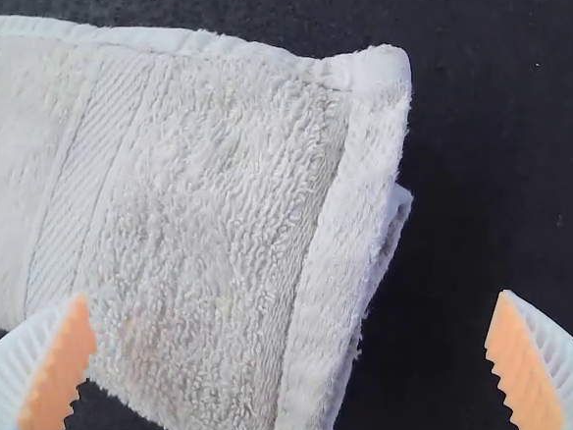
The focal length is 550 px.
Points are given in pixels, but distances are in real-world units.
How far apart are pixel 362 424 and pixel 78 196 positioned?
10.9 cm

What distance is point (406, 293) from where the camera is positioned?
0.457 ft

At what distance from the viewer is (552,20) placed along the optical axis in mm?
138

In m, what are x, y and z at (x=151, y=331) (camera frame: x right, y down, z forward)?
(-0.038, 0.033, 0.147)

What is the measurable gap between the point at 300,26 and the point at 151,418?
0.413 ft

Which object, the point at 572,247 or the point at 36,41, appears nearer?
the point at 572,247

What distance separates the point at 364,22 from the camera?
0.150 metres

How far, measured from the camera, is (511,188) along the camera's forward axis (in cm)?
13.6

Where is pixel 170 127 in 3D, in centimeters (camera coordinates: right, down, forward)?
(-3.4, -2.6, 15.3)

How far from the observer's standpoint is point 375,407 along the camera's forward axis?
138mm

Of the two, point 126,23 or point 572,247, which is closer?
point 572,247

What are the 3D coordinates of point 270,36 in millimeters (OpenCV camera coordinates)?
(-5, -53, 154)

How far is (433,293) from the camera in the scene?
13.8 centimetres

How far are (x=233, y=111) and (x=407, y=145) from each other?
49mm

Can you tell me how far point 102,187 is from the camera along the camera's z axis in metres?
0.156

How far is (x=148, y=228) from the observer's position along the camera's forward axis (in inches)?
5.91

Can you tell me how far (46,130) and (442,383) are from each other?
147 mm

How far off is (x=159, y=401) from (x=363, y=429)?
0.194ft

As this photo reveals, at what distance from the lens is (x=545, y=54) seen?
13.8 cm
